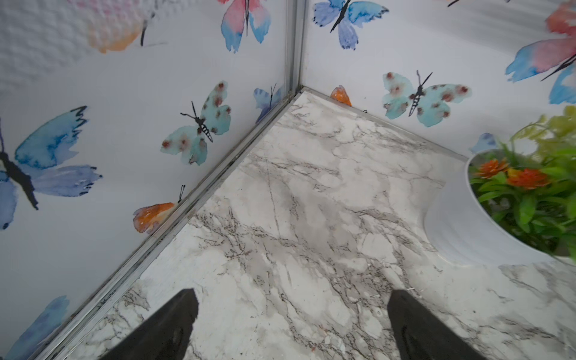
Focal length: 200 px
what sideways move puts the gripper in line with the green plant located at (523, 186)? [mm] Measured left/right from the fingertips, the green plant located at (523, 186) sits 227 mm right.
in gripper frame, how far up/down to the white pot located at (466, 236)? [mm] The up/down offset of the white pot located at (466, 236) from the tool axis, in the gripper's own frame, is 74 mm down.
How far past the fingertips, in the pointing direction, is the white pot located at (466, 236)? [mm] The approach-axis offset between the TCP and the white pot located at (466, 236) is 126 mm.
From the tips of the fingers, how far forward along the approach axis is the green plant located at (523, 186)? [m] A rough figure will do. Projected onto the approach axis, the distance from the fingertips to the green plant located at (523, 186) comes to 0.11 m.
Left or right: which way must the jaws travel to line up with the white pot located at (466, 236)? For alignment with the white pot located at (466, 236), the direction of travel is right.
